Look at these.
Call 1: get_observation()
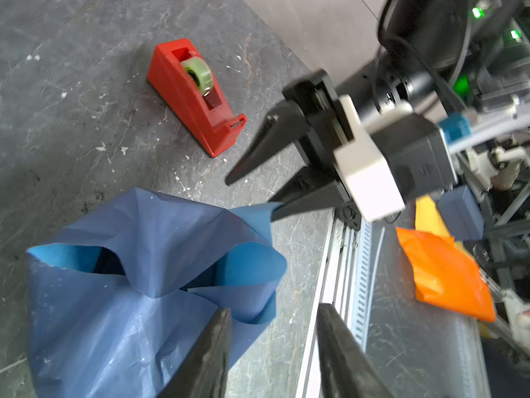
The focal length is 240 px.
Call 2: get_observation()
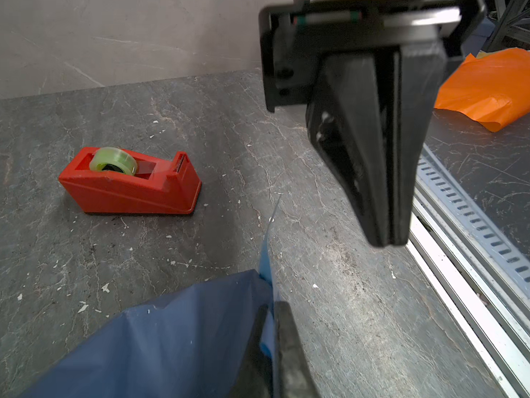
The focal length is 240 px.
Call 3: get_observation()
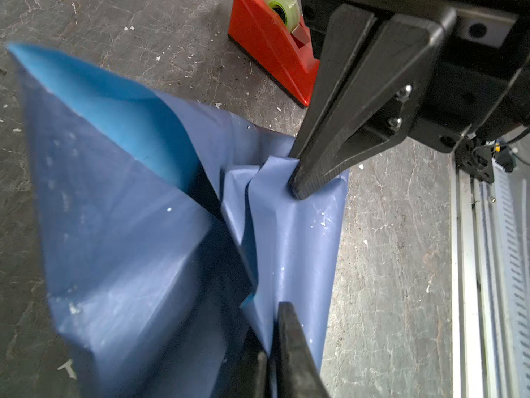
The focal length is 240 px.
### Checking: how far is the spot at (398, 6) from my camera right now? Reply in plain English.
Somewhere near 9.1 cm.

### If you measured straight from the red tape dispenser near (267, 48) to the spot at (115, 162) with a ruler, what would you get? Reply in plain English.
The distance is about 30.6 cm.

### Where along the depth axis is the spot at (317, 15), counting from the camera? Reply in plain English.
Maybe 11.4 cm.

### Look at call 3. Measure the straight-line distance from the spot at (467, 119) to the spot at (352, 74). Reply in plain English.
About 6.9 cm, straight-line.

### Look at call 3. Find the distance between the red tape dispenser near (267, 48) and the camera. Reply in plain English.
I'd say 31.0 cm.

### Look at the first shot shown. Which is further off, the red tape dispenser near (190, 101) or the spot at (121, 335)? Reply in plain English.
Farther: the red tape dispenser near (190, 101)

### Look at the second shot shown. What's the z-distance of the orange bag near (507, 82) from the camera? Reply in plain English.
Somewhere near 44.4 cm.

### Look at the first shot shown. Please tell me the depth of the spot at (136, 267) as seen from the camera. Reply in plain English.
Roughly 15.5 cm from the viewpoint.

